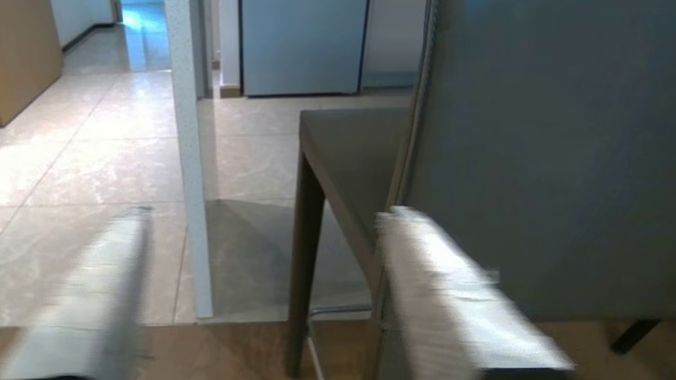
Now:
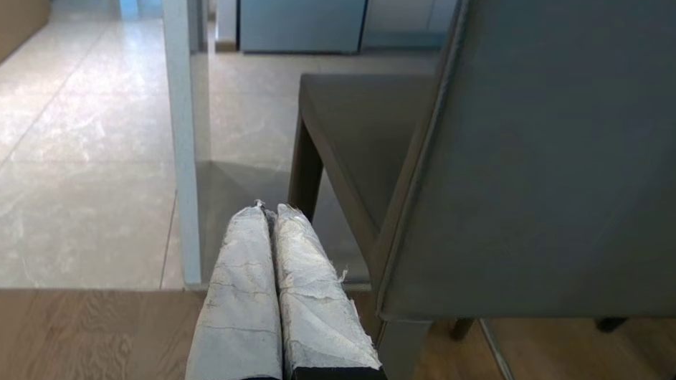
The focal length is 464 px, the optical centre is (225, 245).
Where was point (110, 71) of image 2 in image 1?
[120, 118]
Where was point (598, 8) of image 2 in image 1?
[542, 39]
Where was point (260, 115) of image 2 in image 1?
[265, 154]
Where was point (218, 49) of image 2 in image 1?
[223, 94]
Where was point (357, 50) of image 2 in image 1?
[357, 90]
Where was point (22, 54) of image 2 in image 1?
[37, 106]
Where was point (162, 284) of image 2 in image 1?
[174, 318]
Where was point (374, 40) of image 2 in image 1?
[372, 80]
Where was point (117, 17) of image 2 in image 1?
[126, 69]
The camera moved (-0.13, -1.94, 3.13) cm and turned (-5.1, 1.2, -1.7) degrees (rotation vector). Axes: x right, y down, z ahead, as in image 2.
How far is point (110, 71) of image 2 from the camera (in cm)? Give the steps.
Same point in image 1: (120, 118)
Lens distortion: small
Without the rotation = (120, 118) rotated by (5.1, -1.2, 1.7) degrees = (111, 68)
Disparity in y = 68 - 71 = -3 px, too small to triangulate
Depth ≈ 225.6 cm
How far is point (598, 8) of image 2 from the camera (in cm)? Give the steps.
Same point in image 1: (542, 39)
Lens distortion: too large to triangulate
Depth ≈ 21.2 cm
